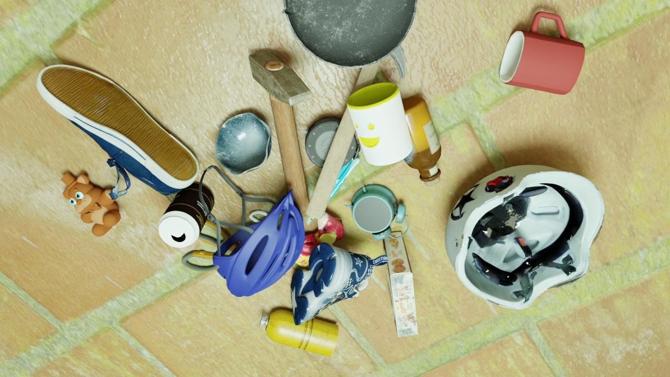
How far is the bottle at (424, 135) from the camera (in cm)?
83.7
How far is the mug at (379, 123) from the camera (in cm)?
75.8
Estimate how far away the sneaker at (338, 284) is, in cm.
93.9
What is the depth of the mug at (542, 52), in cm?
75.7
